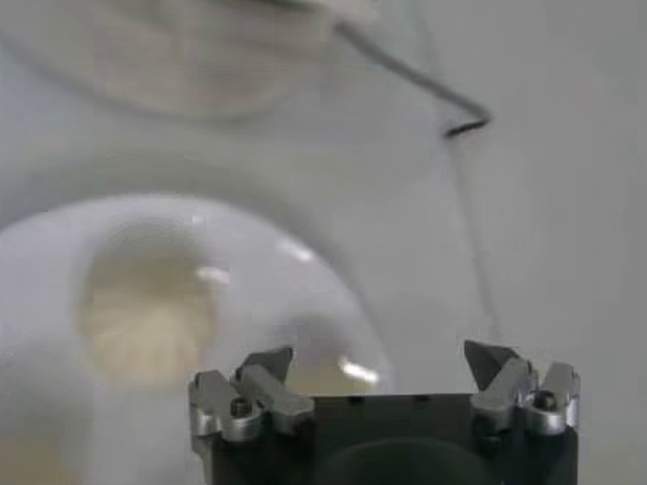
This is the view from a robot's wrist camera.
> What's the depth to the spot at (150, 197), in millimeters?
323 millimeters
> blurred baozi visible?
yes
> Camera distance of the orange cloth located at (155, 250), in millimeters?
not in view
